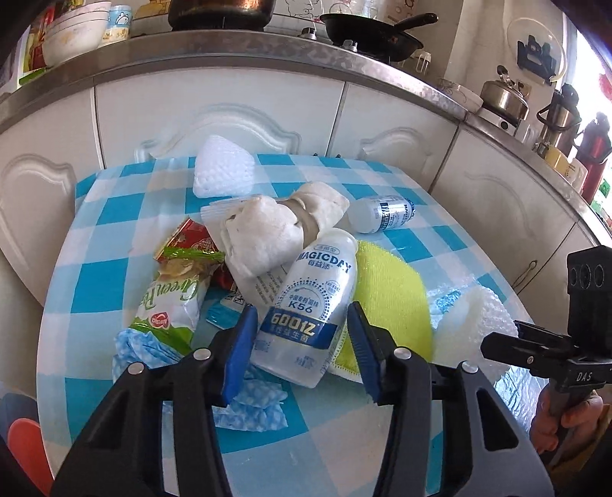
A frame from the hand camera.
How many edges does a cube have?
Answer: 12 edges
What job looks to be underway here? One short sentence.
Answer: A gripper seems to be picking items from a cluttered pile on a table.
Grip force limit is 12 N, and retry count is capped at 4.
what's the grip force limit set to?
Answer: 12 N
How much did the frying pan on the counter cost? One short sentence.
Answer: I can't tell its price from the photo.
From where this photo was taken, how far away is the big bottle seen at column 310, row 306?
Answer: around 11.1 cm
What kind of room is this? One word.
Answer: Kitchen
